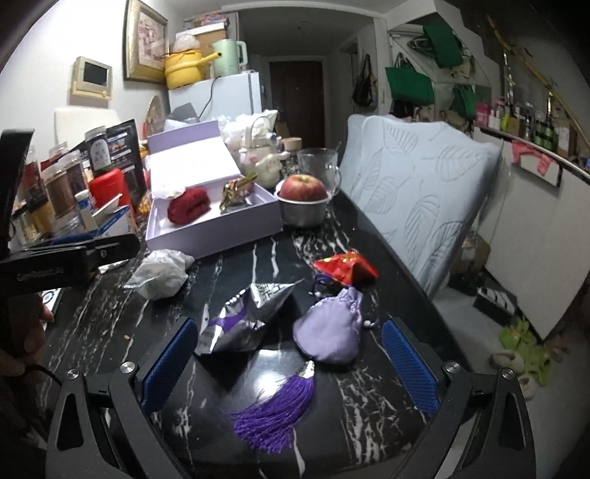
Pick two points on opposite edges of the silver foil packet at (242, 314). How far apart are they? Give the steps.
Physical size ≈ 4.8 cm
Endpoints: (229, 299), (263, 338)
Size in the image = √((263 - 229)² + (338 - 299)²) = 52 px
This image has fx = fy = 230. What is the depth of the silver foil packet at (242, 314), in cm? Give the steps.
Distance from the camera = focal length × physical size / size in the image = 230 × 4.8 / 52 = 21.2 cm
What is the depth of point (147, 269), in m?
0.24
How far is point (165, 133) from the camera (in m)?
0.53
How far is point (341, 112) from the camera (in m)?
2.98
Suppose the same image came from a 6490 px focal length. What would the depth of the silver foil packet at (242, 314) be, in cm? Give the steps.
Distance from the camera = focal length × physical size / size in the image = 6490 × 4.8 / 52 = 599.1 cm
